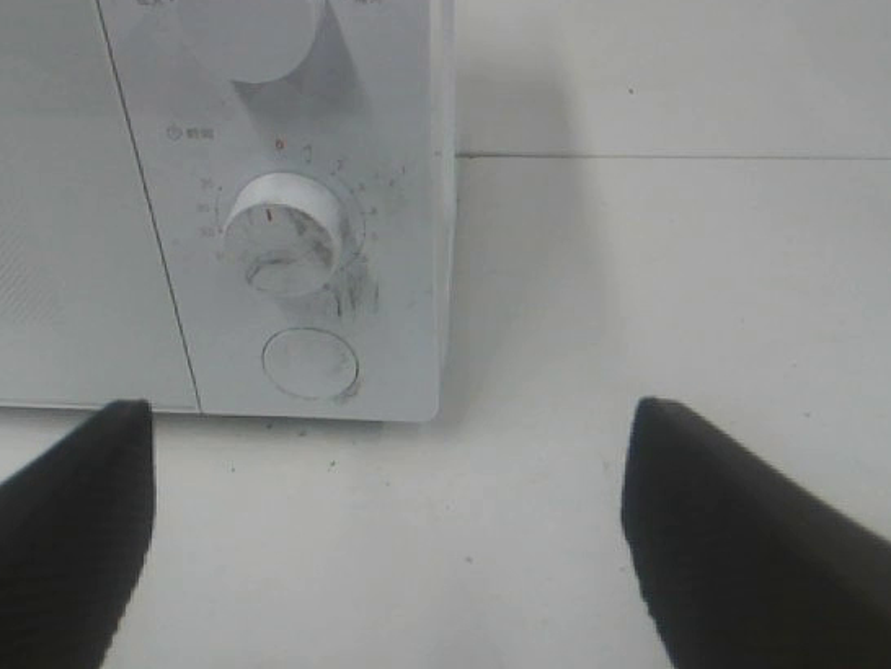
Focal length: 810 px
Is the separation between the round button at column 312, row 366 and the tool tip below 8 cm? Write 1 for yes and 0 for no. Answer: 0
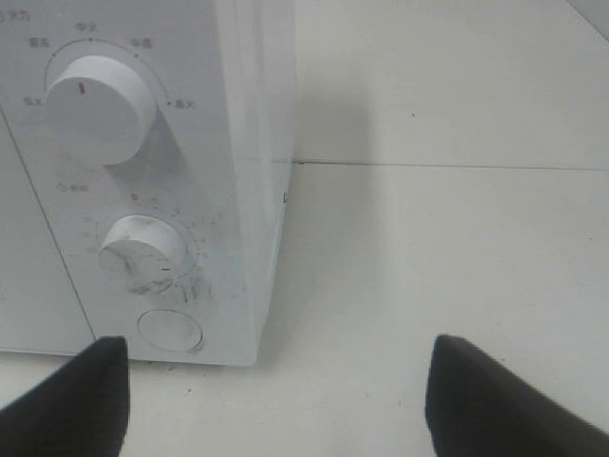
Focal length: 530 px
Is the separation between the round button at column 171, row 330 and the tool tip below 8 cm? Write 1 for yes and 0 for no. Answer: 0
